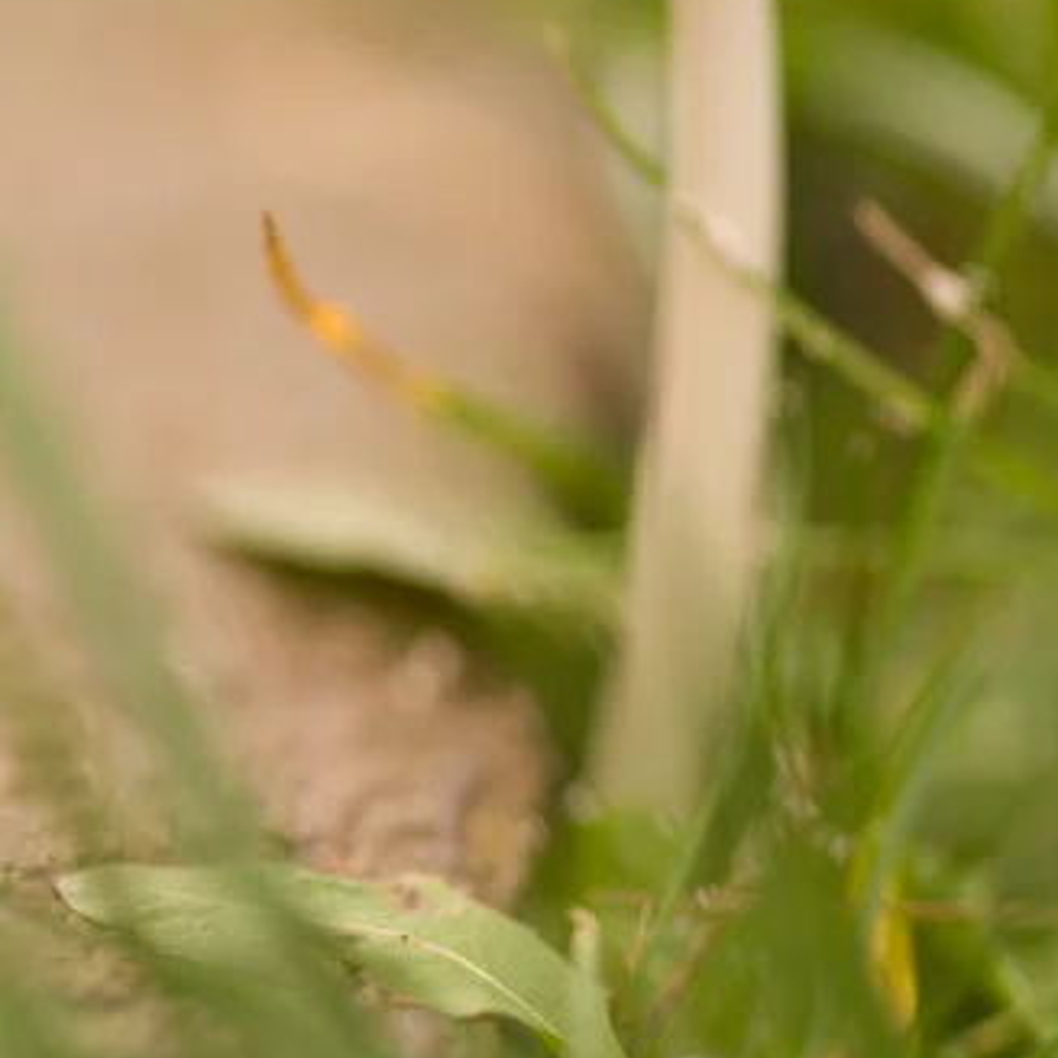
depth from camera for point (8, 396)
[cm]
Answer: 10.4 cm
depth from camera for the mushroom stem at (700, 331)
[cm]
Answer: 15.2 cm
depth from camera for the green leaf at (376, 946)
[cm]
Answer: 12.5 cm
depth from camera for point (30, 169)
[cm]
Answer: 20.3 cm
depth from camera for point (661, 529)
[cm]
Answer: 15.1 cm
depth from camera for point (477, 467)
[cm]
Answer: 18.2 cm
